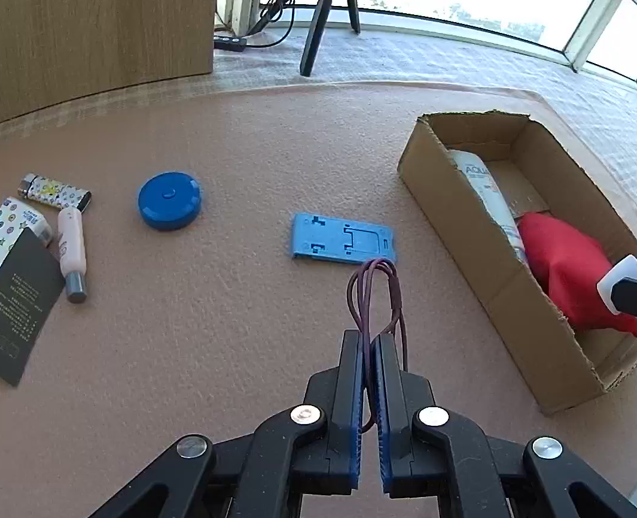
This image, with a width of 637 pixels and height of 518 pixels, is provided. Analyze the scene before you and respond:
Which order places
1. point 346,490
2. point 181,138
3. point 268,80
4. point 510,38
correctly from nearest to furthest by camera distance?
point 346,490 → point 181,138 → point 268,80 → point 510,38

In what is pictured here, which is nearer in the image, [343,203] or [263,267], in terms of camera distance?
[263,267]

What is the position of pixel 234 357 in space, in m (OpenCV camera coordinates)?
(-0.051, 0.059, 0.213)

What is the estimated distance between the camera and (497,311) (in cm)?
24.1

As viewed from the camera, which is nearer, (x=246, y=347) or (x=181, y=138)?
(x=246, y=347)

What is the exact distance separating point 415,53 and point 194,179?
0.43 m

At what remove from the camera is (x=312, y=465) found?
6.6 centimetres

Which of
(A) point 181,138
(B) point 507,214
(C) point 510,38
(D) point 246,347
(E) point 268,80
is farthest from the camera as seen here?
(C) point 510,38

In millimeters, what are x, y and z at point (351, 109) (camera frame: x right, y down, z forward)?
(33, -159, 372)

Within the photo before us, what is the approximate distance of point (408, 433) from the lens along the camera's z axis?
0.240 ft

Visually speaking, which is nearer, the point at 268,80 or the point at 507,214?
the point at 507,214

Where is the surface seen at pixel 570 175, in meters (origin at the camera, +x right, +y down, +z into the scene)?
(0.254, -0.085, 0.304)

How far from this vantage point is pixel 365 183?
12.24 inches

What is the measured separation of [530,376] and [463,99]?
1.243 feet

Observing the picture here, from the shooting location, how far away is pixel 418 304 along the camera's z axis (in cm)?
25.4

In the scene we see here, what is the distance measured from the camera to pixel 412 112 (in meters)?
0.39

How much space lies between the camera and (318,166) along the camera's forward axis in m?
0.31

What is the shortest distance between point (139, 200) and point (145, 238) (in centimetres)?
2.8

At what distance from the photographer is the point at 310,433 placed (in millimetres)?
72

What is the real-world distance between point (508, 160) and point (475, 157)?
0.308 ft

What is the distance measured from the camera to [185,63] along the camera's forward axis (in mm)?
354

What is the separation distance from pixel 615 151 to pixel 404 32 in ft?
1.49

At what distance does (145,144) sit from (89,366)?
0.20 meters
